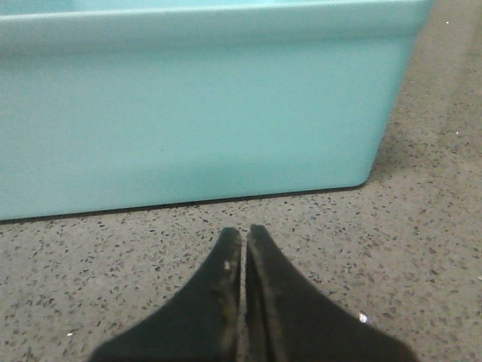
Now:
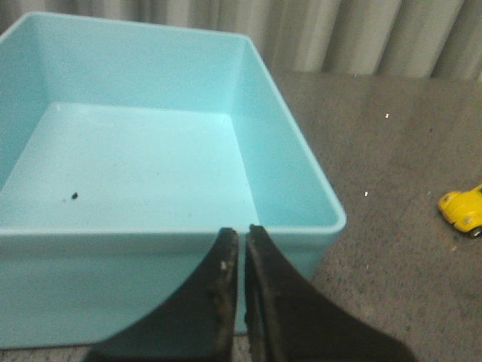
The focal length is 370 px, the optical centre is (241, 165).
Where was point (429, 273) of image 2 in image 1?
out of view
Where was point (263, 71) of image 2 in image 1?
out of view
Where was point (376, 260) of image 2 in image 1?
[467, 128]
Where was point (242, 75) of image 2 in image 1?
out of view
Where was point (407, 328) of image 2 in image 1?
out of view
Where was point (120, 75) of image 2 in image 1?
out of view
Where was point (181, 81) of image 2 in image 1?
out of view
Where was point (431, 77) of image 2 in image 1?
out of view
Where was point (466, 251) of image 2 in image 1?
out of view
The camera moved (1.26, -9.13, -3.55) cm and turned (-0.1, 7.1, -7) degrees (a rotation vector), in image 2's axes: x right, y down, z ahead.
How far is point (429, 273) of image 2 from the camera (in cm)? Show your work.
Same point in image 1: out of view, so can't triangulate
Estimated depth ≈ 32.2 cm
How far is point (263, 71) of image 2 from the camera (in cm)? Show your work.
Same point in image 1: out of view, so can't triangulate
Estimated depth ≈ 34.7 cm
